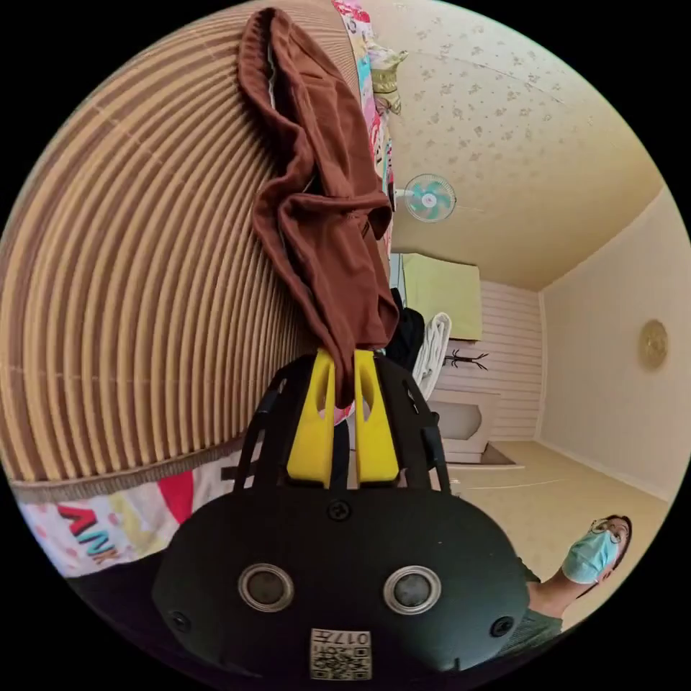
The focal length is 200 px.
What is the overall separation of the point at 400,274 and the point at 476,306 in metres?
1.165

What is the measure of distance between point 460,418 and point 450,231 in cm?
249.7

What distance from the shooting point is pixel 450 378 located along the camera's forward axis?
9.006ft

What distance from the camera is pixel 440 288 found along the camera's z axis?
2.457 meters

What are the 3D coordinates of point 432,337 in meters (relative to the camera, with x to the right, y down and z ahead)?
(0.349, -0.064, 0.805)

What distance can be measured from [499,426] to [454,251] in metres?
2.688

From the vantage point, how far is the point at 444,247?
223.1 cm

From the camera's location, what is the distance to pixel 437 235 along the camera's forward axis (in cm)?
205.1

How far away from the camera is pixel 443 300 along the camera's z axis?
2.464 m

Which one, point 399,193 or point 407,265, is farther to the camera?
point 407,265

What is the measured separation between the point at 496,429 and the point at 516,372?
0.955 meters

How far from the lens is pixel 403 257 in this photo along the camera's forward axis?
8.127 feet

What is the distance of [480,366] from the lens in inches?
105.96

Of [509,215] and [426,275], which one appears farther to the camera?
[426,275]

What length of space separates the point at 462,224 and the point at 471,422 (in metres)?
2.639

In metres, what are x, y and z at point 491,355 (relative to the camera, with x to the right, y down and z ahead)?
(2.190, 0.037, 2.677)

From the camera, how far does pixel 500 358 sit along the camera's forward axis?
264.9 centimetres

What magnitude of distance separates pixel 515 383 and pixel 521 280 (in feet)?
5.364

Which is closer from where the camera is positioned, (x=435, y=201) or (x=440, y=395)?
(x=435, y=201)

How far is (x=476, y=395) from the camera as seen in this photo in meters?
2.624

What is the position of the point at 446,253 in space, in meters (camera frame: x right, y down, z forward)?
(1.299, -1.317, 2.324)
